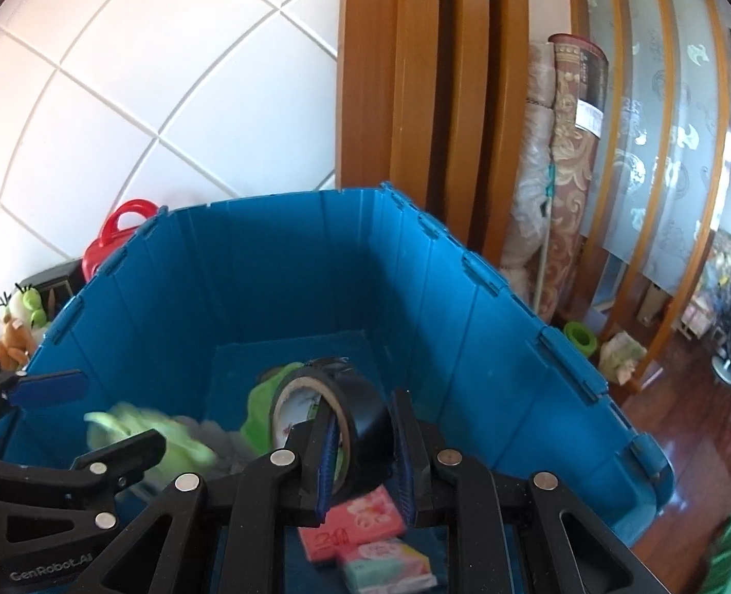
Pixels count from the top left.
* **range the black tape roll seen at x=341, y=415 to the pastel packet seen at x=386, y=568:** 22.5 centimetres
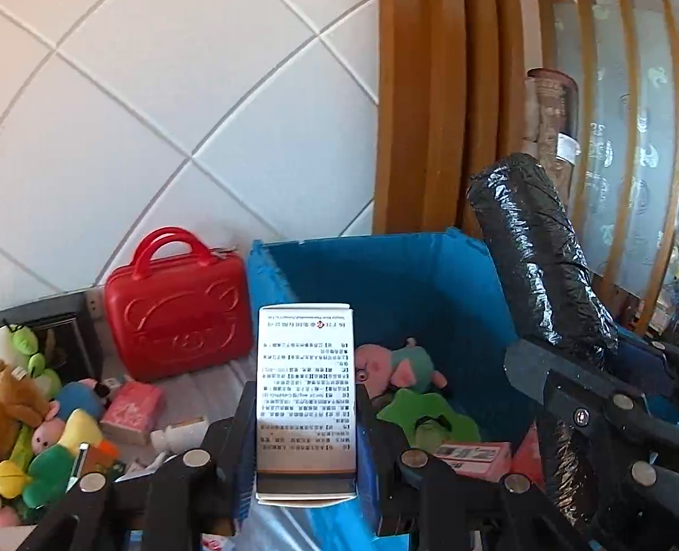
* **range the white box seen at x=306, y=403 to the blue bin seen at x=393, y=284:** 58.5 centimetres
